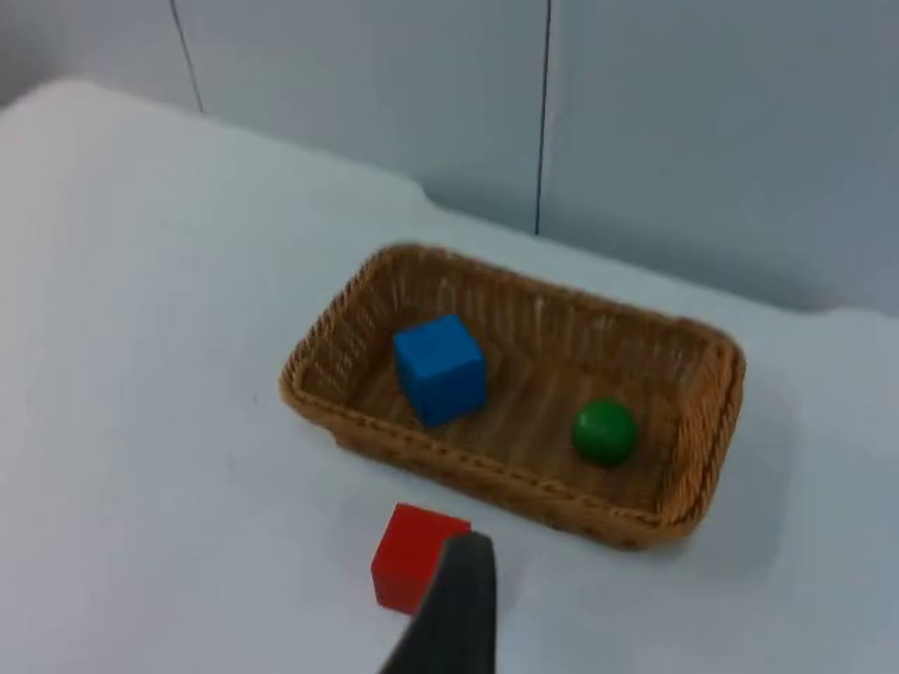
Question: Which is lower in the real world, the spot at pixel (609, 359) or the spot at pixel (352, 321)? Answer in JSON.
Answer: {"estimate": "spot at pixel (609, 359)"}

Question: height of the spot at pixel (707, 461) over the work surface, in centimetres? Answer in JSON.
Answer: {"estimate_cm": 6.2}

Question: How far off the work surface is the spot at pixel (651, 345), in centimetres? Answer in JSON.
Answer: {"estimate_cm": 4.5}

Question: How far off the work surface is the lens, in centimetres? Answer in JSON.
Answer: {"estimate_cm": 49.7}

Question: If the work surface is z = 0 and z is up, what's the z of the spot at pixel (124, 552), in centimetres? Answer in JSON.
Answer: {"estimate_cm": 0.0}

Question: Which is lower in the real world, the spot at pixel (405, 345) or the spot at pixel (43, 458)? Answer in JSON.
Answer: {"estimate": "spot at pixel (43, 458)"}

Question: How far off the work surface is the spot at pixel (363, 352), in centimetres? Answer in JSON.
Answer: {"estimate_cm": 2.6}

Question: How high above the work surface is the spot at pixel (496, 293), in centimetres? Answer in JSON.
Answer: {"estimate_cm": 5.3}

